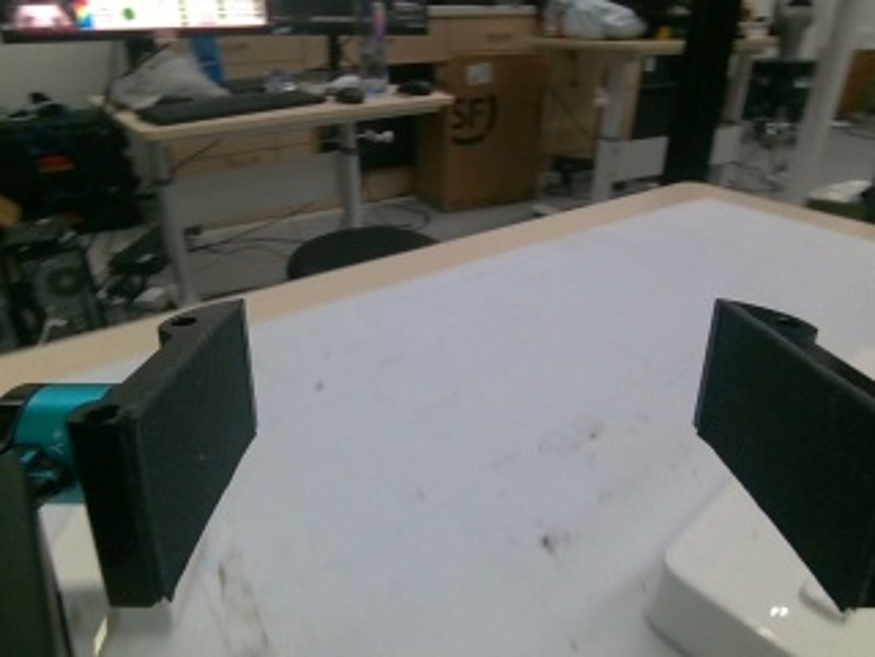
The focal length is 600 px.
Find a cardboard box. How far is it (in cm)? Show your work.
Location: (477, 143)
Edge pixels: (475, 206), (486, 55)
Apparent span = sqrt((486 - 475)^2 + (206 - 55)^2) = 151 px
True span ≈ 64.9 cm
Distance from the camera = focal length * true span / apparent span = 600 * 64.9 / 151 = 257.9 cm
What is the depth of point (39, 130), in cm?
222.5
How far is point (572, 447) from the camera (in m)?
0.289
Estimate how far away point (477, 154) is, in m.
2.711
